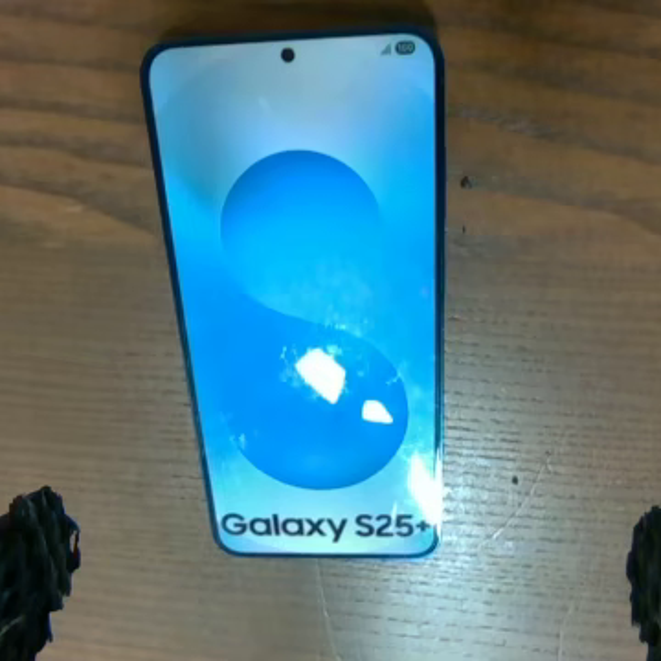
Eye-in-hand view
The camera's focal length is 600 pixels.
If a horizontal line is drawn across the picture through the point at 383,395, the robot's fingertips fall below it.
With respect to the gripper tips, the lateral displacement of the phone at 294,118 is 1.3 centimeters to the left.
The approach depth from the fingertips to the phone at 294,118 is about 8.6 centimeters.
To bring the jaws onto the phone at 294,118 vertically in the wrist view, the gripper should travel 5.4 centimeters up.
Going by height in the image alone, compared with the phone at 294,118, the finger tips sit lower.
